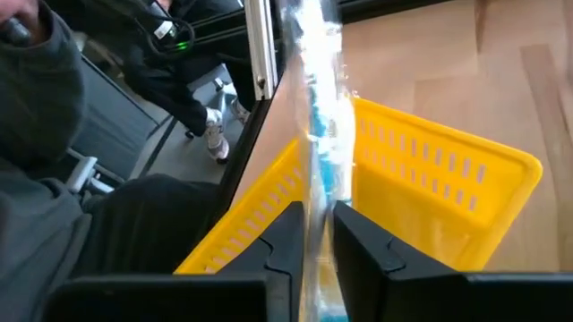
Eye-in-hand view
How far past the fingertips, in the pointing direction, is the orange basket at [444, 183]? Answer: approx. 46 mm
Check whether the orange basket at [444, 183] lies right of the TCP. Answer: yes
